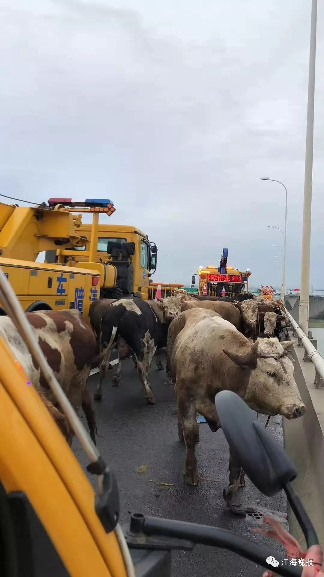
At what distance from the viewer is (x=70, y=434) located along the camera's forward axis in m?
2.88

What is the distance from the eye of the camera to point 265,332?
10359mm

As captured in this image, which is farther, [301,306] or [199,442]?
[301,306]

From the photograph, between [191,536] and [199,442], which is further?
[199,442]

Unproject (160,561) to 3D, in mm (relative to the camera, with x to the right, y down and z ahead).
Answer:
(-5, 873, 1294)

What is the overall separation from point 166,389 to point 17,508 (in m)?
7.33

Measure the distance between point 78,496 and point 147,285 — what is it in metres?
12.6

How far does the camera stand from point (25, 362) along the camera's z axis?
2807 millimetres

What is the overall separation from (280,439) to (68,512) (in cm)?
489

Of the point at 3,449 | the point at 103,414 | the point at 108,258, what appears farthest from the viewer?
the point at 108,258

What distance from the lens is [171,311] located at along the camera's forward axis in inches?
341

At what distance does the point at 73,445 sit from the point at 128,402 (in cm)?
229

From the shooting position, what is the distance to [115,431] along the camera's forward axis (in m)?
5.60

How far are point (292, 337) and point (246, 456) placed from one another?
33.1ft

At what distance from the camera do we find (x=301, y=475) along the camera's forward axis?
359 centimetres

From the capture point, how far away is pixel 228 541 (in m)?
1.27

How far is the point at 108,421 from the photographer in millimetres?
6012

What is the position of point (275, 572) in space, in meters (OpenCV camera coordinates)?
(0.34, 0.86, 1.22)

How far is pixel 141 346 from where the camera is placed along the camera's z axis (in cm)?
759

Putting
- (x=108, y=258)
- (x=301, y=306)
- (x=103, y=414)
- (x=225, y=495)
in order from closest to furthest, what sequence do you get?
(x=225, y=495)
(x=103, y=414)
(x=301, y=306)
(x=108, y=258)

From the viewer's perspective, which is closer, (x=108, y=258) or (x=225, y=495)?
(x=225, y=495)

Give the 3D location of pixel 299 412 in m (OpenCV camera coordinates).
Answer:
(1.15, 1.04, 3.38)

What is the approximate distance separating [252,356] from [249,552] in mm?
2528
